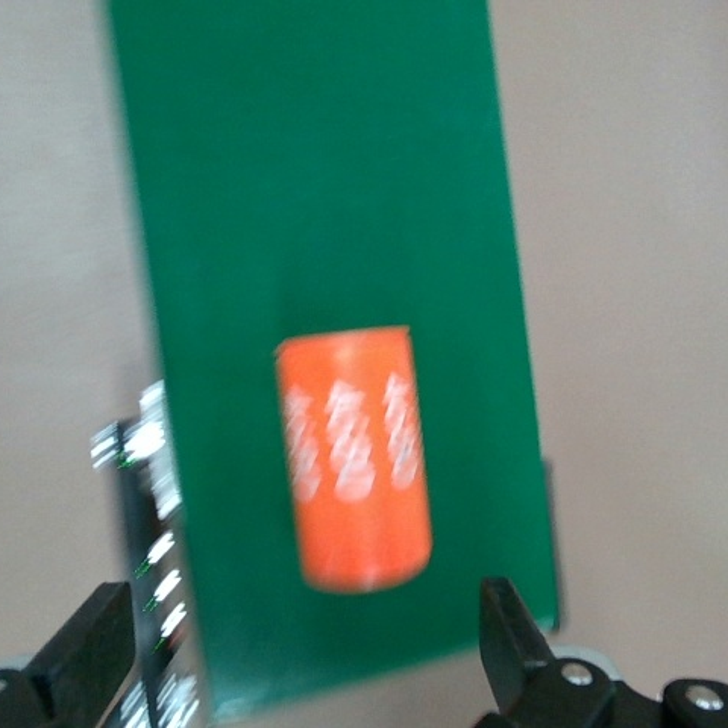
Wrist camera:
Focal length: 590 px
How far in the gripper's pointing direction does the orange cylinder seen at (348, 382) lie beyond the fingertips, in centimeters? 2.4 cm
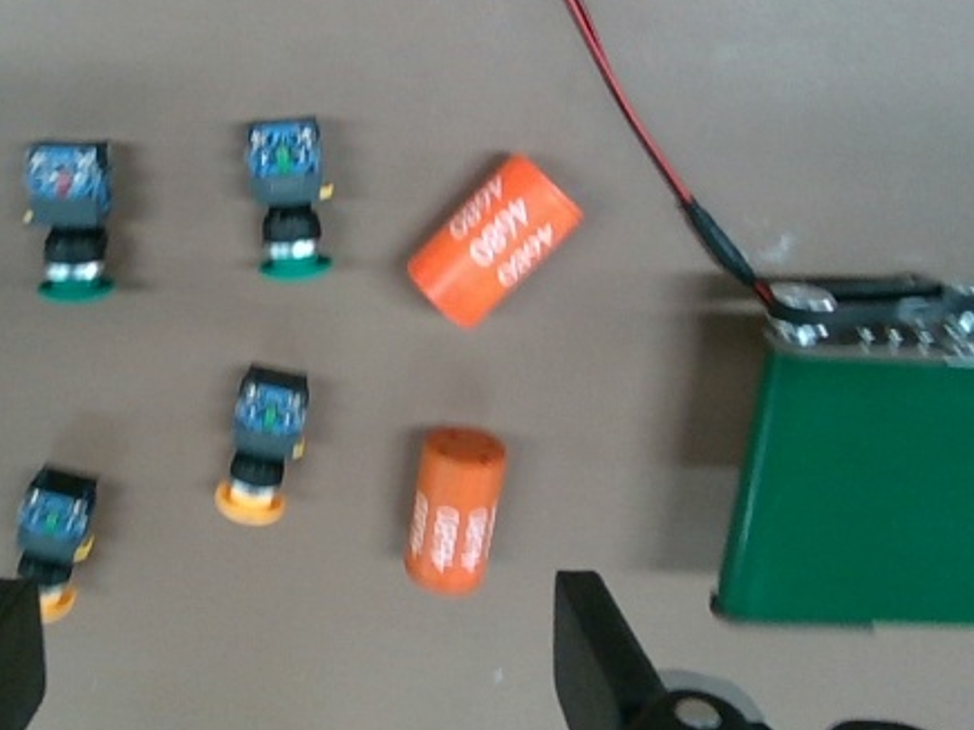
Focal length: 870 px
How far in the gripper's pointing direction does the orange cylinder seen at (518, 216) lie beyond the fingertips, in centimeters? 25.2 cm
